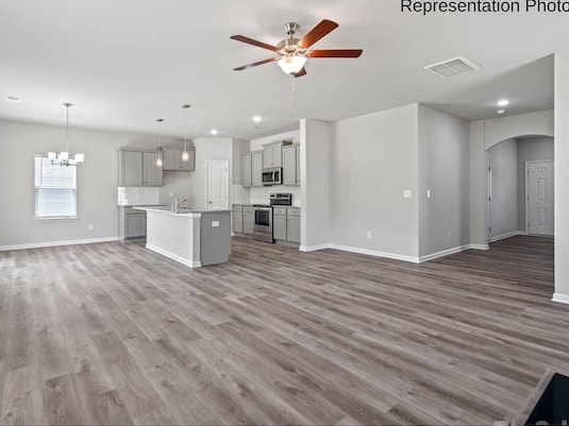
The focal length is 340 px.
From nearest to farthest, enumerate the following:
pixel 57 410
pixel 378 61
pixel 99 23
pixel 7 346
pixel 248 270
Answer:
pixel 57 410 < pixel 7 346 < pixel 99 23 < pixel 378 61 < pixel 248 270

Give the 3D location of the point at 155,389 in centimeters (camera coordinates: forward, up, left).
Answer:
(197, -107, 78)

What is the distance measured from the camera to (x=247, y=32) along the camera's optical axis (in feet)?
10.9

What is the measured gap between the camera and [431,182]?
6.46m

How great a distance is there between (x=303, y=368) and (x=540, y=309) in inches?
111

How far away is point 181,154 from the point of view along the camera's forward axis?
29.8ft

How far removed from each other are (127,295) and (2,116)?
540 centimetres

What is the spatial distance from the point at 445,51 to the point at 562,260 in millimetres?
2641

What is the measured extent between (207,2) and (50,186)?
6.58 meters

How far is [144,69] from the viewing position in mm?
4220

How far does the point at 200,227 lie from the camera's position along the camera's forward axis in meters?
5.45

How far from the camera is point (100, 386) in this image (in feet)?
6.49

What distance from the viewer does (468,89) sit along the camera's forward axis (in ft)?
17.4

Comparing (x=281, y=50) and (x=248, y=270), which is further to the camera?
(x=248, y=270)

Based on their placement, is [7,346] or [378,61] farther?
[378,61]

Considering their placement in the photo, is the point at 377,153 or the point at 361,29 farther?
the point at 377,153

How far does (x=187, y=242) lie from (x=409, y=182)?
13.2 feet

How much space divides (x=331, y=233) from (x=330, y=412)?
5.86m

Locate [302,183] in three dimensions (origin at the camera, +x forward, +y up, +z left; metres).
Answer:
(7.21, 0.61, -0.36)

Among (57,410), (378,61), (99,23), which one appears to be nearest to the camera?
(57,410)

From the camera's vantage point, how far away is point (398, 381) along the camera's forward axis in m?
2.15

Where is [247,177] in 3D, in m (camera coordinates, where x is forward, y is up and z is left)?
(9.44, 0.96, 1.05)

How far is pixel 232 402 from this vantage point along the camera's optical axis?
1.86m
